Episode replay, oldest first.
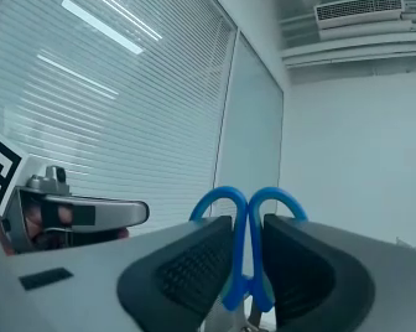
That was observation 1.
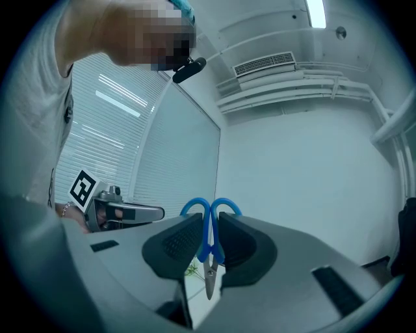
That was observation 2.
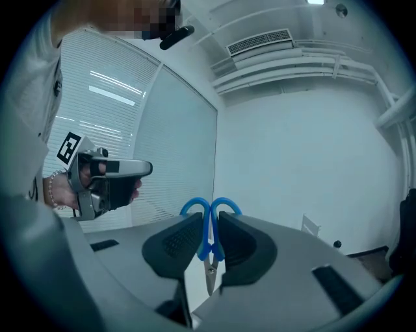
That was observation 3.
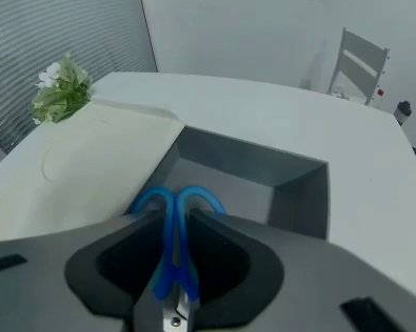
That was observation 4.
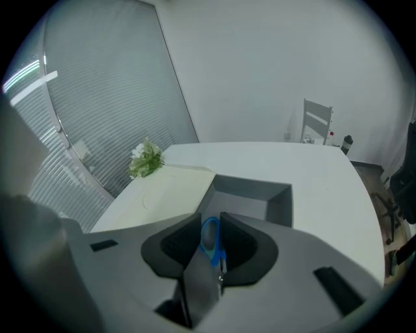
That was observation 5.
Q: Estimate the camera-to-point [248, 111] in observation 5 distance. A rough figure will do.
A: 0.9 m from the camera.
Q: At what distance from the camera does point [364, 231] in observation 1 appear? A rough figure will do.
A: Somewhere near 1.4 m.
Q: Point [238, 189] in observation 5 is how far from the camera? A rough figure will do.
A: 0.2 m or so.
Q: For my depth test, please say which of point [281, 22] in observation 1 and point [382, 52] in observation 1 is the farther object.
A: Point [281, 22] in observation 1 is the more distant one.
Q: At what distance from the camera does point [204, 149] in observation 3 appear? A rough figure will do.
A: Roughly 1.3 m from the viewpoint.
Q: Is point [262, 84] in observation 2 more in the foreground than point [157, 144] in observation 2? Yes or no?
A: no
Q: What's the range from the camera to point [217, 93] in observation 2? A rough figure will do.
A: Close to 1.6 m.
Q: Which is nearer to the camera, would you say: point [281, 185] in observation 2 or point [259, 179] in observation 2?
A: Point [281, 185] in observation 2 is closest.
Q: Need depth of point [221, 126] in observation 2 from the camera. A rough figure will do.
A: Maybe 1.6 m.
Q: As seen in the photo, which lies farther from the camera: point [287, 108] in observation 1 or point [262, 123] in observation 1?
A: Probably point [287, 108] in observation 1.
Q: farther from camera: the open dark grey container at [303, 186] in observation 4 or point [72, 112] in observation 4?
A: Point [72, 112] in observation 4, by depth.
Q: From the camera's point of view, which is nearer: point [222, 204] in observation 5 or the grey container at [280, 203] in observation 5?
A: The grey container at [280, 203] in observation 5 sits closer.
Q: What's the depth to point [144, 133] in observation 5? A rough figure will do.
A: Close to 0.7 m.
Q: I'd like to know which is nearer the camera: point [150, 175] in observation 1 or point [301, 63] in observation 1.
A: Point [150, 175] in observation 1 is closest.
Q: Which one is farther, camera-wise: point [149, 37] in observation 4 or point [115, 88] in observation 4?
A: Farther: point [149, 37] in observation 4
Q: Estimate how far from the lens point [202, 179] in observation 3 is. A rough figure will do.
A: Somewhere near 1.2 m.
